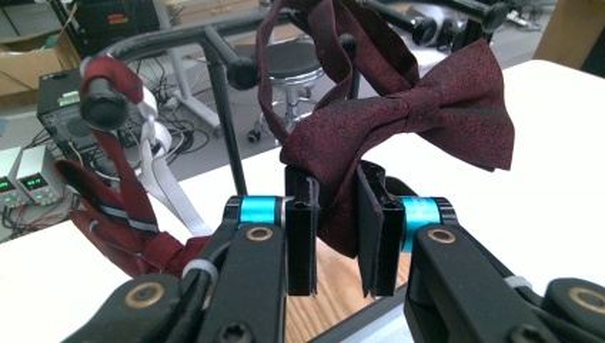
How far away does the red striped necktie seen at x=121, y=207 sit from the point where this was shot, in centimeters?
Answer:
15.4
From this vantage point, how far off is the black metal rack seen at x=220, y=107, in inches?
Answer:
6.8
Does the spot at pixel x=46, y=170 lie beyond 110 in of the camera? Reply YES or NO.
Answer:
NO
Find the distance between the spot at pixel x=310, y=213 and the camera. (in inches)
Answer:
3.1
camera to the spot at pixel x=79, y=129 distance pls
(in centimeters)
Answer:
115.7
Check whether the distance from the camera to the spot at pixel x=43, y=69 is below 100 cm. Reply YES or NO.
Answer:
NO
